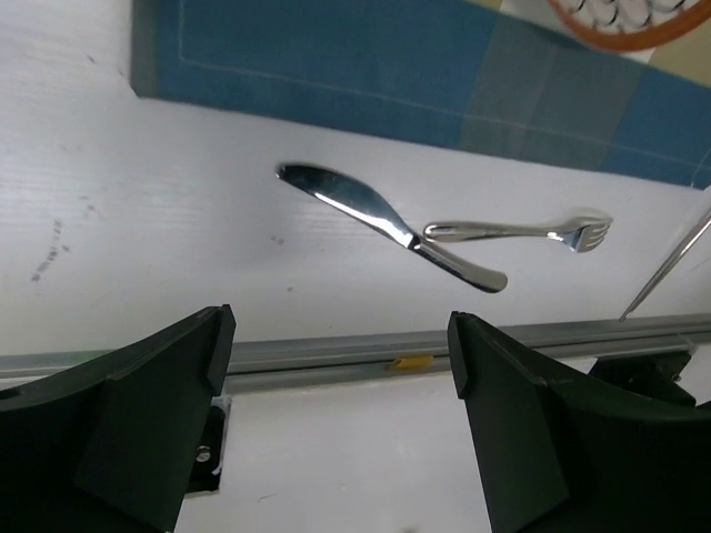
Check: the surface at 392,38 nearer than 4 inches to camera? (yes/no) no
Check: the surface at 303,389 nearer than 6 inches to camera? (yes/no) no
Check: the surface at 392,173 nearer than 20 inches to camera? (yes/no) yes
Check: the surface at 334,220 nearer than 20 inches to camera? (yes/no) yes
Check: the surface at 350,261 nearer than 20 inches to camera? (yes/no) yes
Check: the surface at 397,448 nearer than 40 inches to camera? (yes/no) yes
